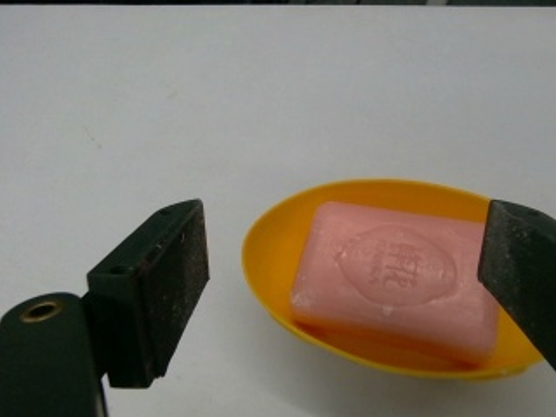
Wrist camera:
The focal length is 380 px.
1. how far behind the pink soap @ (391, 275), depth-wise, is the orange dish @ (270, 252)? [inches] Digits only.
1.2
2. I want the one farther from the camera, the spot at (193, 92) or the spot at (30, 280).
spot at (193, 92)
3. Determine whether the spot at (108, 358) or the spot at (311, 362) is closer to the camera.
spot at (108, 358)
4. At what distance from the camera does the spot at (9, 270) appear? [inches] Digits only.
10.6
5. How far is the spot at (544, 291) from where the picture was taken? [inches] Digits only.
3.0
